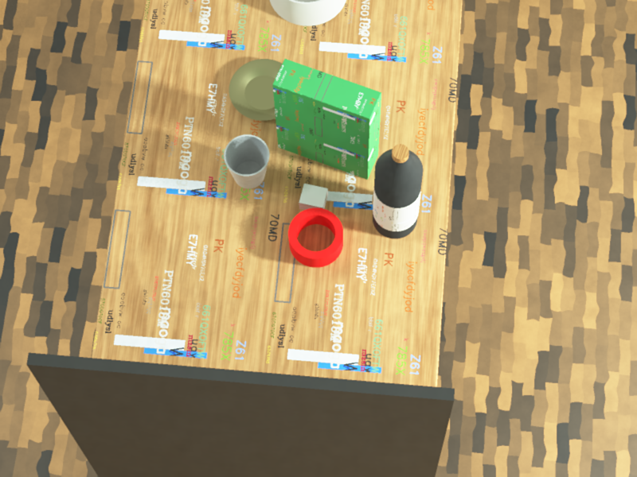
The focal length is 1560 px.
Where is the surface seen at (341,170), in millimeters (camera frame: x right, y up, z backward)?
(47, 135, -3094)

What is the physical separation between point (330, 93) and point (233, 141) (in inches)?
10.52

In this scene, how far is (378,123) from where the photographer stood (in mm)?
2956

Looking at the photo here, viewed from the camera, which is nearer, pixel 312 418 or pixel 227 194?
pixel 312 418

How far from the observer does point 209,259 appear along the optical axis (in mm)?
3028

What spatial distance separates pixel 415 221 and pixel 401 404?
0.610 meters

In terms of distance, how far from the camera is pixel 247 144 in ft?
10.002

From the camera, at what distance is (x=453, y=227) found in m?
3.905

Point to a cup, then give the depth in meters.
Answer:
(247,160), 3.097 meters

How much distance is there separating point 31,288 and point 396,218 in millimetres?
1270

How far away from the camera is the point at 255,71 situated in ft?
10.395

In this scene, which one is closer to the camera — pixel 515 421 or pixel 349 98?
pixel 349 98

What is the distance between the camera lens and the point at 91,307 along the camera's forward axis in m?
3.840

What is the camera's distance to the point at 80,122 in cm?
402.7

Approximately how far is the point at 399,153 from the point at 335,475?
655 mm

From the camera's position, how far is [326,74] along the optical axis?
9.401 ft

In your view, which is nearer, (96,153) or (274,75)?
(274,75)

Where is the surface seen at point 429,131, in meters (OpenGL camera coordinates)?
(0.223, 0.215, -3.124)

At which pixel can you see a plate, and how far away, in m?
(255, 89), 3.159 m
